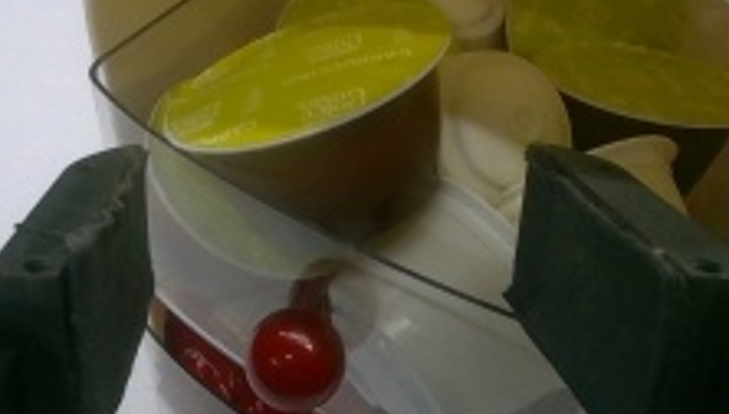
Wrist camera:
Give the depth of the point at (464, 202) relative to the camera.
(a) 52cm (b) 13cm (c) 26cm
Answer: (b)
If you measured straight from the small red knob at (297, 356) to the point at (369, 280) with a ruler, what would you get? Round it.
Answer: 2cm
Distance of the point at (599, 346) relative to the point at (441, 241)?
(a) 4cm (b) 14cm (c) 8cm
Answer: (a)
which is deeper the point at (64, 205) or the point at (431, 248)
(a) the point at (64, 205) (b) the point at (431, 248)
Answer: (b)
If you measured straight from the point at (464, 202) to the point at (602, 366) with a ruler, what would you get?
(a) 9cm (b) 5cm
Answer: (b)
